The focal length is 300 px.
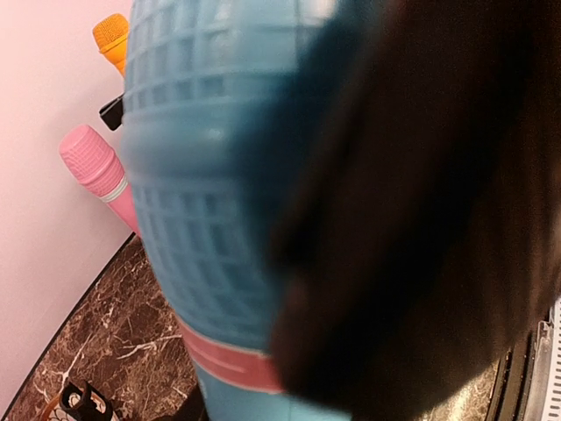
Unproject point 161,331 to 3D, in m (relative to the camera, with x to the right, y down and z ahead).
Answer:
(-0.181, 0.194, 0.441)

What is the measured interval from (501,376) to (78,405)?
49.0 cm

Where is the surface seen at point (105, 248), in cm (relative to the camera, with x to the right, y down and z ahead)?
(-36.1, 8.0, 57.8)

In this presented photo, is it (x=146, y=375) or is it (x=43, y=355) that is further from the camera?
(x=43, y=355)

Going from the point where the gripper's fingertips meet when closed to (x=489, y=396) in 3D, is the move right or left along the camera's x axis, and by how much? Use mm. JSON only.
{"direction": "right", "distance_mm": 276}

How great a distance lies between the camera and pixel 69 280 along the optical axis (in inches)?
20.00

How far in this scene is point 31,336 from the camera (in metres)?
0.43

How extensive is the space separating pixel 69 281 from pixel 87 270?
0.05 metres

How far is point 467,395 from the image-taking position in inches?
10.95

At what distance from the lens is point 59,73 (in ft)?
1.30

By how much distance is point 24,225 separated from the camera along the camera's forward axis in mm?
409

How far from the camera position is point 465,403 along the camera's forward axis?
0.27 m

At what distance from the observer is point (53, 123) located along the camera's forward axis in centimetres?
41.8

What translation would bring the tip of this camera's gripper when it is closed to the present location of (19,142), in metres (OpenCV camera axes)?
(-0.427, -0.170, 0.278)

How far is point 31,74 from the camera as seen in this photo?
0.35 m

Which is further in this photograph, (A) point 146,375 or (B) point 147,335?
(B) point 147,335

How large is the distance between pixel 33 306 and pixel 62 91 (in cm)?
40.9

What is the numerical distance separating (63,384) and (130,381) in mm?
160

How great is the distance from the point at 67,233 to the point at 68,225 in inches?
0.64

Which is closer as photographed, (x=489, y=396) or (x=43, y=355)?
(x=489, y=396)

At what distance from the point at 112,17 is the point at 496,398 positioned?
650mm

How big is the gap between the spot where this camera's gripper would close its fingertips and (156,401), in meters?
0.39

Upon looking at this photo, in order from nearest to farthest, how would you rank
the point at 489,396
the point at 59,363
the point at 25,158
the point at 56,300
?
the point at 489,396 → the point at 25,158 → the point at 59,363 → the point at 56,300

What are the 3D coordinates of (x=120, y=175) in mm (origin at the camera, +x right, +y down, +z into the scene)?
(-141, -33, 253)

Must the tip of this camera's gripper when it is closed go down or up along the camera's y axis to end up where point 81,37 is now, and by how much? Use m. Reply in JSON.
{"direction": "up", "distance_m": 0.373}

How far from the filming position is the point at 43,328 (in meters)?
0.46

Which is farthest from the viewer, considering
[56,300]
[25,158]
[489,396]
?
[56,300]
